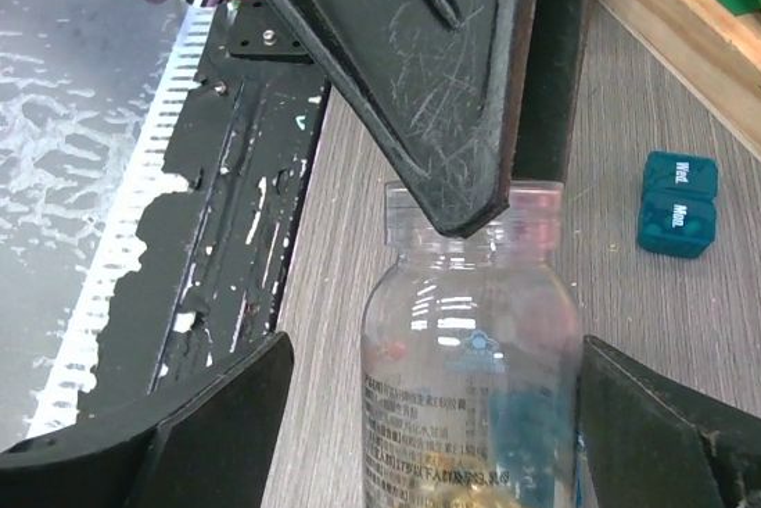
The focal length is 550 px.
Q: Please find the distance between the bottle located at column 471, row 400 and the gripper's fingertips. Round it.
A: It's 5 centimeters.
